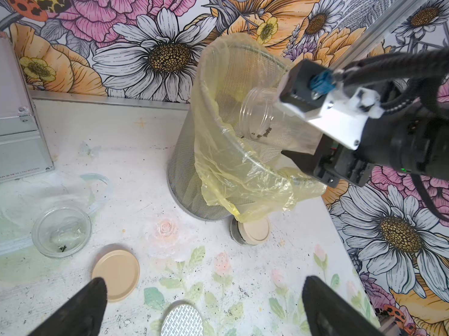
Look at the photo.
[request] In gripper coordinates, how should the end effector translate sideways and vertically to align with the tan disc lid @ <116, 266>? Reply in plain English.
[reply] Shift 0.166 m left and 0.217 m down.
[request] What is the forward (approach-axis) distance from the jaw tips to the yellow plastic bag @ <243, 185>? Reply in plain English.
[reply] The yellow plastic bag @ <243, 185>: 0.162 m.
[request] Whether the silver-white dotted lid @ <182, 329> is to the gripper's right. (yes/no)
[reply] No
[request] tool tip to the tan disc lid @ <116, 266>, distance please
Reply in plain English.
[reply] 0.336 m.
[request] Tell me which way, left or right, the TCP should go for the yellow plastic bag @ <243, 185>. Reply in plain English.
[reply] Looks like right.
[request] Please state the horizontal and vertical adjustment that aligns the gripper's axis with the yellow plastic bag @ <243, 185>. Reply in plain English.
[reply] You'd move 0.045 m right and 0.038 m down.
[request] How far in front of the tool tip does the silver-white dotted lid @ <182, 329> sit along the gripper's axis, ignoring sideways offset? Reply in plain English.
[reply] Around 0.151 m forward.
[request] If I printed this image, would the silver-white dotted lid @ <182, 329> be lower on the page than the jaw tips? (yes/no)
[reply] Yes.
